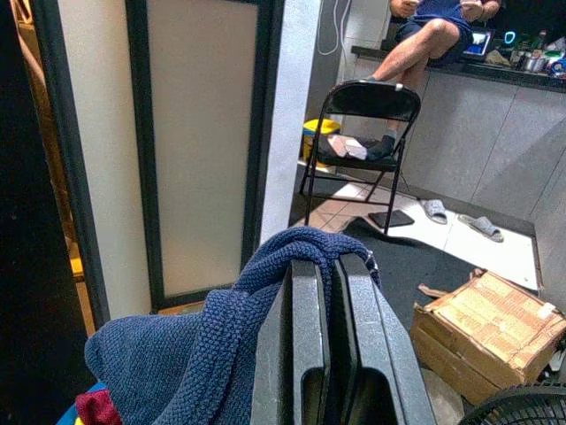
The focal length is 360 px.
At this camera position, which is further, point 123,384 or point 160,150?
point 160,150

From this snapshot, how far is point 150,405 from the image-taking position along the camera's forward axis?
0.119 m

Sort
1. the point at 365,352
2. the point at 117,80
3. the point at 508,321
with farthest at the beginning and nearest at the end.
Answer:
the point at 508,321 → the point at 117,80 → the point at 365,352

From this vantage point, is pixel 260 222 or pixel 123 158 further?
pixel 260 222

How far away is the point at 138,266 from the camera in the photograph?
1015mm

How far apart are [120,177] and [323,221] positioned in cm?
111.1

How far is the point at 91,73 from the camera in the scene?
74.5 centimetres

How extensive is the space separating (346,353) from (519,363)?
107.3cm

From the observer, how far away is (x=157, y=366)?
0.118 meters

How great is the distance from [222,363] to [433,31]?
5.710ft

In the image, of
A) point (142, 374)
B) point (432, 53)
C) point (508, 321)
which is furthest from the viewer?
point (432, 53)

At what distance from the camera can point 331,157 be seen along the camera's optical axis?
63.20 inches

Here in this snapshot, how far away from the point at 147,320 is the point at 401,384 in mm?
93

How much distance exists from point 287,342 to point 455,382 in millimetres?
1171

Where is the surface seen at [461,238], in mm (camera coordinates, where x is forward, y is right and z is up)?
(1809, 898, -152)

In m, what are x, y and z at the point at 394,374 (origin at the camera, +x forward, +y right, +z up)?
(0.066, 0.021, -0.030)

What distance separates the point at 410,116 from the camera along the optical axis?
154.2 centimetres

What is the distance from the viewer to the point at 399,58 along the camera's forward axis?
5.093 feet

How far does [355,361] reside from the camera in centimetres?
6.8

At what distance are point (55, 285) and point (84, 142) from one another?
0.489 metres

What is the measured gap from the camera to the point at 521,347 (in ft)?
3.112

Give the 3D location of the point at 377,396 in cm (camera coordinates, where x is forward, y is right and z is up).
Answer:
(6.6, 1.7, -3.4)

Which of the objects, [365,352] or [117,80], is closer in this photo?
[365,352]
